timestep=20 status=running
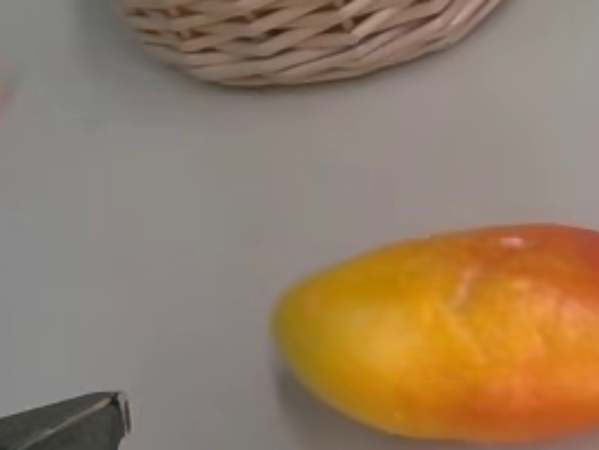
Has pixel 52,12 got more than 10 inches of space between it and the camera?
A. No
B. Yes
B
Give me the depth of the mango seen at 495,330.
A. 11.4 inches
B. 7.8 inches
B
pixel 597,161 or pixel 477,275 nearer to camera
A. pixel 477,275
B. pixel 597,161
A
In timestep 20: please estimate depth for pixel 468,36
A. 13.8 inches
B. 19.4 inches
A
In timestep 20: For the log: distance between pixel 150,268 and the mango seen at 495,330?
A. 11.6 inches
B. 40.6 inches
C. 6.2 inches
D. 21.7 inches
C
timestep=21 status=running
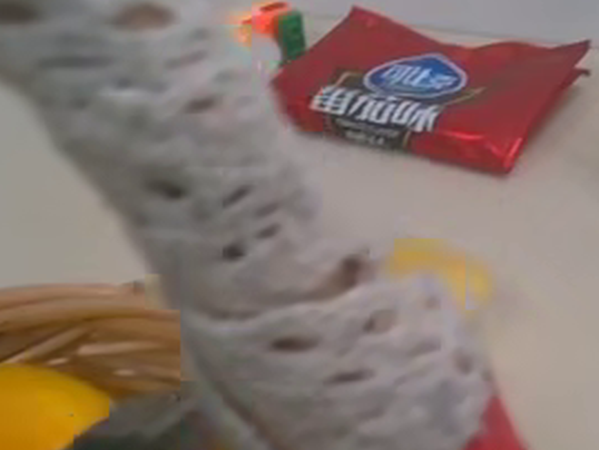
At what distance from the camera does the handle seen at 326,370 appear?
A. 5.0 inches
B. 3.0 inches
B
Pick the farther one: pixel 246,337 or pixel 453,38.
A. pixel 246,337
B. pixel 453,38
B
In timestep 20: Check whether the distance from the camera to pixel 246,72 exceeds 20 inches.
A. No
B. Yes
A
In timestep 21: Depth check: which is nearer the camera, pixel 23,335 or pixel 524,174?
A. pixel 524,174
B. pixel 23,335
B
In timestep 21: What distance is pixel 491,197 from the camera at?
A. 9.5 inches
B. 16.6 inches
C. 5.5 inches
B
